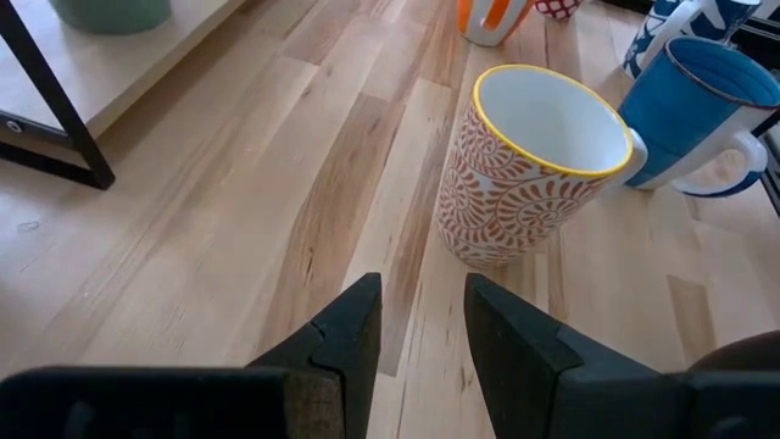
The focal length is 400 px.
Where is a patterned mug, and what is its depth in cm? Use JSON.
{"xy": [535, 165], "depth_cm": 17.9}
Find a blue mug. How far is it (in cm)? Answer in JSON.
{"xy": [701, 110], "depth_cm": 27.1}
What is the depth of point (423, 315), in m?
0.24
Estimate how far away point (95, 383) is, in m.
0.04
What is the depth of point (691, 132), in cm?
28.4
